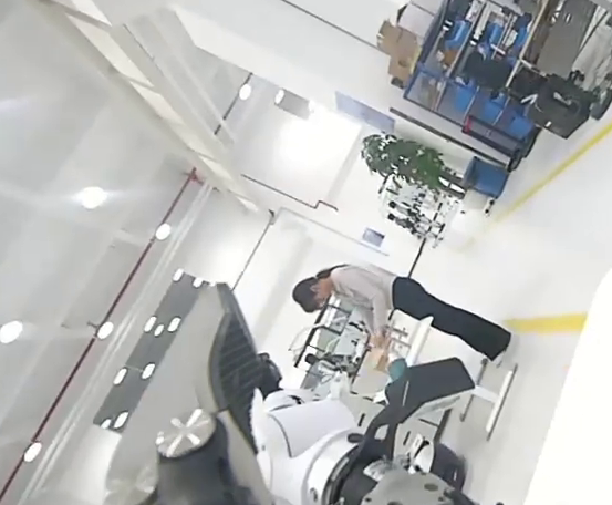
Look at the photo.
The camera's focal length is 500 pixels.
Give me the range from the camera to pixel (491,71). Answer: 459.5cm.
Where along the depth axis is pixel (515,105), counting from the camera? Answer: 513.1cm.
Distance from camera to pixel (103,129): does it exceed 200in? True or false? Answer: True.
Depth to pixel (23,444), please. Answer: 1109.8cm.
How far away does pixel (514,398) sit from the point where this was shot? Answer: 270.9cm.
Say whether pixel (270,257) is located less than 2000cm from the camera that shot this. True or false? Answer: True.
